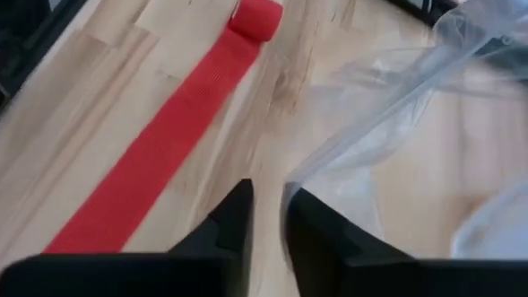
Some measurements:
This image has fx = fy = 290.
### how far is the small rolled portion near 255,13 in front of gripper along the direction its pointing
26.1 cm

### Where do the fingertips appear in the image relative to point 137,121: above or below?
below

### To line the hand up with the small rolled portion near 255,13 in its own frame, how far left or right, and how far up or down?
right by 0.4 cm and up by 7.8 cm

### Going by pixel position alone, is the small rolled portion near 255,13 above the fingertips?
yes

